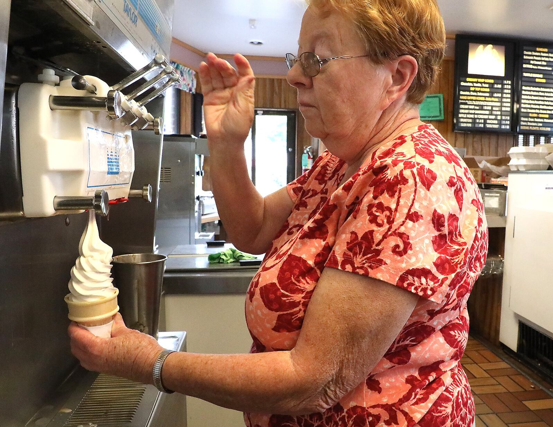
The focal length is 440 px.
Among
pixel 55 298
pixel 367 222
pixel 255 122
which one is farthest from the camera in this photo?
pixel 255 122

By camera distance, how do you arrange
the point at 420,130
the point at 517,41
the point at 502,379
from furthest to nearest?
1. the point at 517,41
2. the point at 502,379
3. the point at 420,130

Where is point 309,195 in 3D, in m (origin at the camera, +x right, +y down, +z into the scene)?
(0.08, -0.04, 1.02)

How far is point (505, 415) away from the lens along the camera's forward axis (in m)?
2.43

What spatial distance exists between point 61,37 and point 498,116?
516cm

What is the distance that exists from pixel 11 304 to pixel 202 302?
0.94m

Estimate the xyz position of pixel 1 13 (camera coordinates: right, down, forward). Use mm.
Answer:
(-264, -192, 420)

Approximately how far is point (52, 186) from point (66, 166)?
0.04m

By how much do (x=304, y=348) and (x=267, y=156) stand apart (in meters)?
5.73

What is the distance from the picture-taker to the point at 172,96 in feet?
16.9

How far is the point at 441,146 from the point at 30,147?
2.14ft

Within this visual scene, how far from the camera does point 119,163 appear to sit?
0.89 meters

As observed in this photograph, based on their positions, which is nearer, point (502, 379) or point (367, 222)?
point (367, 222)

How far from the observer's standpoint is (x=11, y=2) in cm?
55

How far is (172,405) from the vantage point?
43.7 inches

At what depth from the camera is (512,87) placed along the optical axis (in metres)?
4.90

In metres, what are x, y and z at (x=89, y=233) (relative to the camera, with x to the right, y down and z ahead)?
(-0.34, 0.04, 0.80)

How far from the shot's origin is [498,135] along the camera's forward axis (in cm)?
524

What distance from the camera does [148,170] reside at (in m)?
1.29

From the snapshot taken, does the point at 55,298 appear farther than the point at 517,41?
No

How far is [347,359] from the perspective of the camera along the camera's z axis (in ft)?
2.17

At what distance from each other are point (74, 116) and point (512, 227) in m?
3.12

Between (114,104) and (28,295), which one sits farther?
(28,295)
